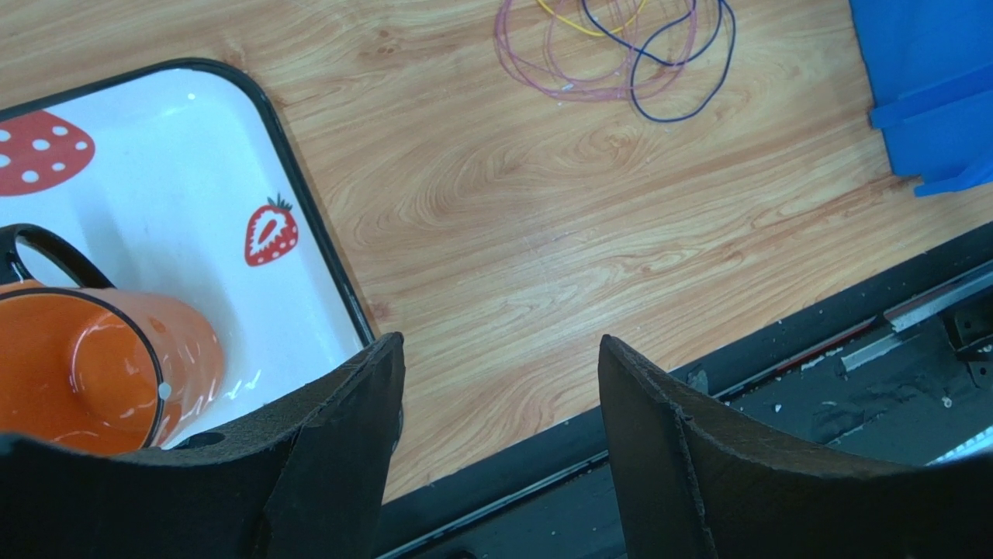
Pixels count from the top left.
Operator: Would turning the camera left reduce the error in centring the blue bin at column 925, row 37?
Options: yes | no
Robot: no
Operator: If the orange mug at column 112, row 355 were dragged vertically to the bottom of the photo, would the bottom-left quarter contain it?
Options: yes | no
Robot: yes
